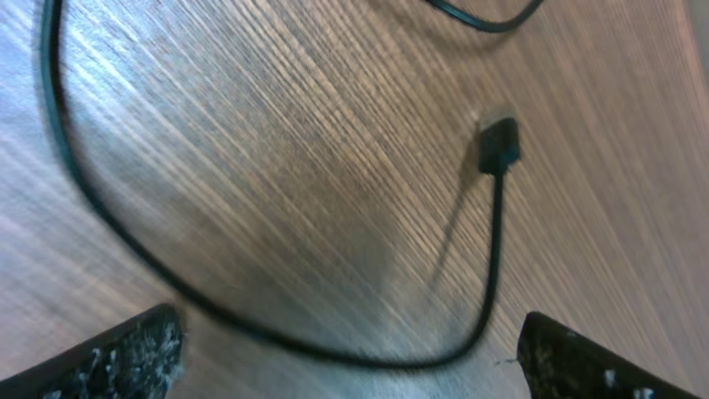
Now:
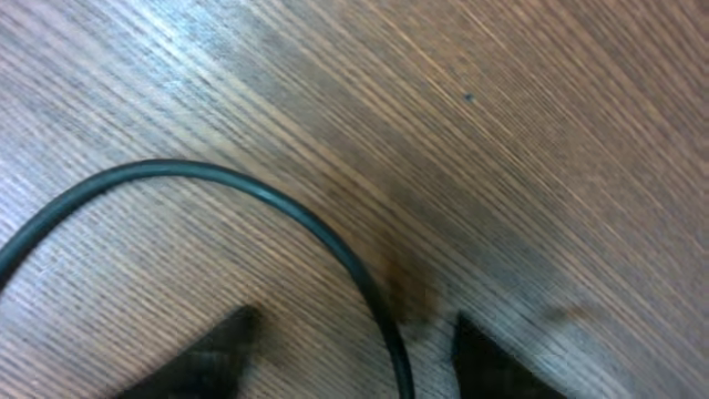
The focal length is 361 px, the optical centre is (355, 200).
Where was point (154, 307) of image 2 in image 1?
out of view
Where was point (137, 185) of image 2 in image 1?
out of view
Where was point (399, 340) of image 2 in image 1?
out of view
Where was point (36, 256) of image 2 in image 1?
out of view
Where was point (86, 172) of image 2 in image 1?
out of view
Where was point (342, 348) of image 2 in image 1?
out of view
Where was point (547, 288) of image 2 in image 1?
out of view
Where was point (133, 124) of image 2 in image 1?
out of view
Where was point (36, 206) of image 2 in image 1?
out of view
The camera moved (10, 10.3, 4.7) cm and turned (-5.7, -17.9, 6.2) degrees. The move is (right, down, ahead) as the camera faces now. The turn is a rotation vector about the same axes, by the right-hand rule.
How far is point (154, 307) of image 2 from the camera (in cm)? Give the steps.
Same point in image 1: out of view, so can't triangulate
Depth ≈ 10.0 cm
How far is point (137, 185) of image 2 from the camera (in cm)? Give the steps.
Same point in image 1: out of view, so can't triangulate
Depth ≈ 9.5 cm
